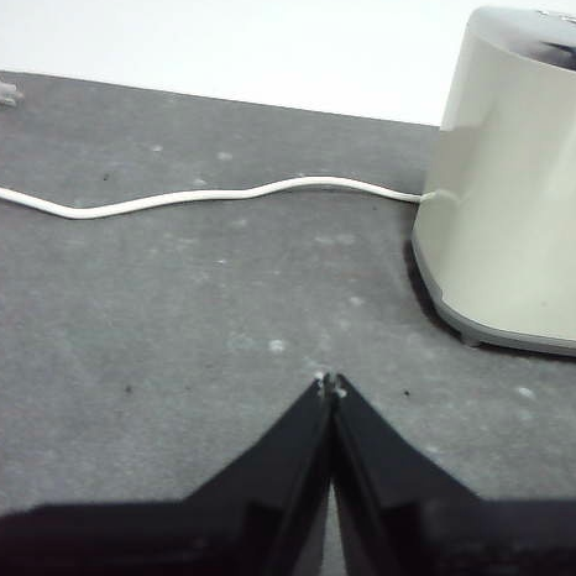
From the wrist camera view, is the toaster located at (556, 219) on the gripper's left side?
no
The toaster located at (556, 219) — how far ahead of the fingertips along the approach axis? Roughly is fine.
Ignoring sideways offset, the toaster located at (556, 219) is ahead of the fingertips along the approach axis by 172 millimetres.
